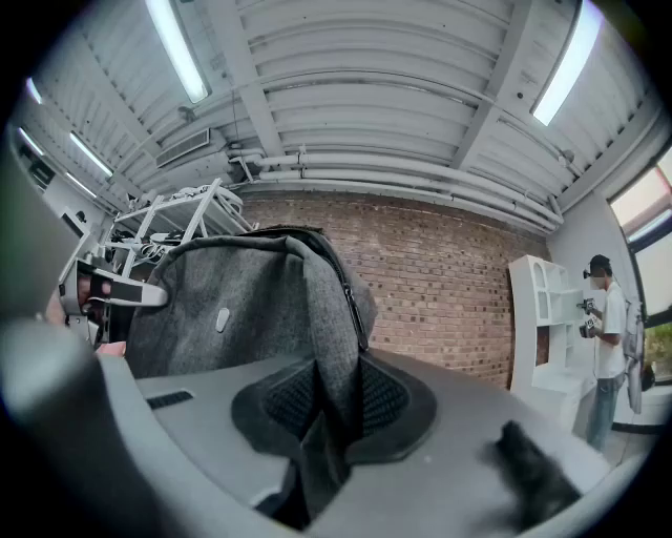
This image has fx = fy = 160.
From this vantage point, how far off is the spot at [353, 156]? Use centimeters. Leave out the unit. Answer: 120.1
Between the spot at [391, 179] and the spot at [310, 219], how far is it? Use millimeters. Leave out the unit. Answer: 865
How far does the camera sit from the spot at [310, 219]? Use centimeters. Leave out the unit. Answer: 153.7
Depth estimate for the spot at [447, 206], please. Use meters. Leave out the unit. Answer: 1.519
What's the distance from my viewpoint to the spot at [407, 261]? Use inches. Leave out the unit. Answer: 52.7
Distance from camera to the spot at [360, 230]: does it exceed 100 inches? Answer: no
